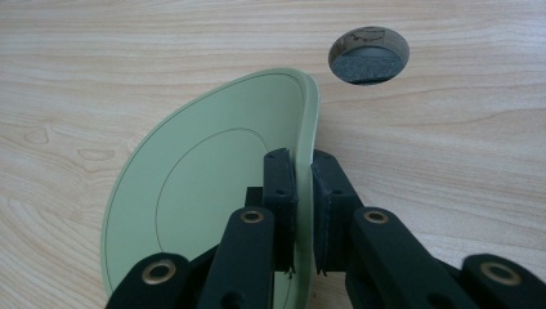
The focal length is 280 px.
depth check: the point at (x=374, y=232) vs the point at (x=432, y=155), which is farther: The point at (x=432, y=155)
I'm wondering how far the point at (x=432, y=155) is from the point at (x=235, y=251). 12.5 cm
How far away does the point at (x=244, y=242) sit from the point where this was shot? 6.1 cm
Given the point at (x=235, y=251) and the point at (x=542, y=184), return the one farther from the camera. The point at (x=542, y=184)
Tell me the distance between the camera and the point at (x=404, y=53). 18.2 cm
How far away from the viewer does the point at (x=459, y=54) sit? 16.3 cm
